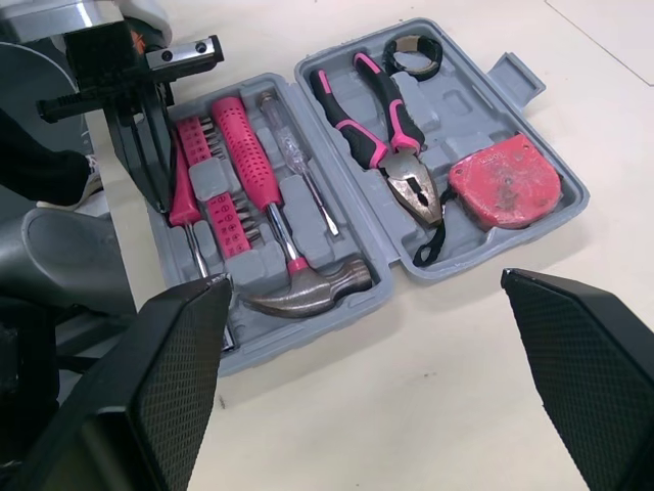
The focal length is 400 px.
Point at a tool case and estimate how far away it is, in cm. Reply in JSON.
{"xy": [466, 109], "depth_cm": 28.1}
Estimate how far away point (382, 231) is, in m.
0.238
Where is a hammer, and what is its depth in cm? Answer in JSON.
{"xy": [314, 294], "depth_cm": 22.4}
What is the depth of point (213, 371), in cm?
8.7
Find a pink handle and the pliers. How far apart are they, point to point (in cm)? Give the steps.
Pink handle: pixel (252, 166), depth ~ 26.6 cm
Pliers: pixel (407, 176), depth ~ 25.3 cm
Offset across the image ~ 10.0 cm
Depth offset = 26.6 - 25.3 = 1.3 cm
Distance = sqrt(offset across the image**2 + depth offset**2) = sqrt(10.0**2 + 1.3**2) = 10.1 cm
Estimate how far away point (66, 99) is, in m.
0.242
